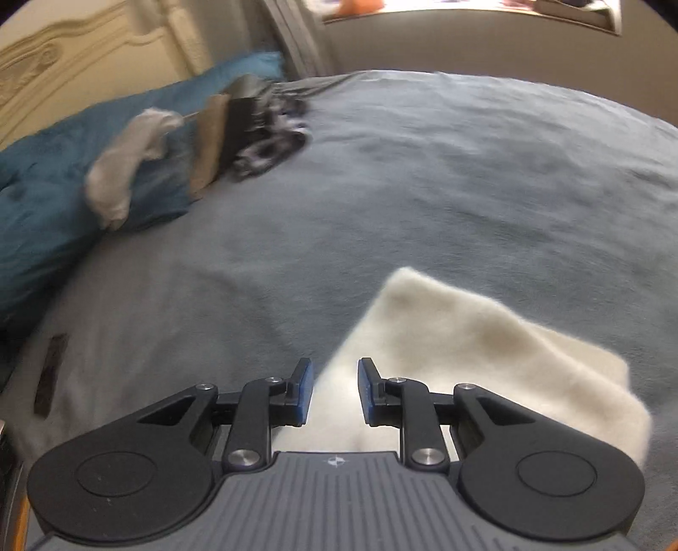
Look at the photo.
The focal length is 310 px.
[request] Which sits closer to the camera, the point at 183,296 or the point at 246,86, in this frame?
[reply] Closer: the point at 183,296
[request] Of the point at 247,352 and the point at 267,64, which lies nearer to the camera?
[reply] It's the point at 247,352.
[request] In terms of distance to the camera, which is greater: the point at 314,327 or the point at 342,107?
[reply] The point at 342,107 sits farther back.
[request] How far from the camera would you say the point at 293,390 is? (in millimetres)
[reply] 100 mm from the camera.
